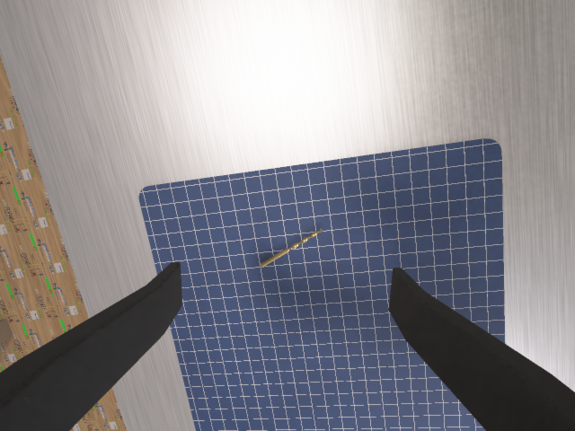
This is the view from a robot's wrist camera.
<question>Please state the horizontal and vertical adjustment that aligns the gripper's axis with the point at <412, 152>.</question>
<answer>94 mm right / 61 mm up.</answer>
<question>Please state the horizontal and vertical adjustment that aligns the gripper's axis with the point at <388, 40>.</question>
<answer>72 mm right / 139 mm up.</answer>
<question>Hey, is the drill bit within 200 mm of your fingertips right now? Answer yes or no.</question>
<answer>Yes.</answer>
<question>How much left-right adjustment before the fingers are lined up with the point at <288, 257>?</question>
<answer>1 mm right.</answer>
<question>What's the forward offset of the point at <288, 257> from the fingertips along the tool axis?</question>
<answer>116 mm.</answer>
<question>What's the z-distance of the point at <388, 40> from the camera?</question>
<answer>245 mm.</answer>
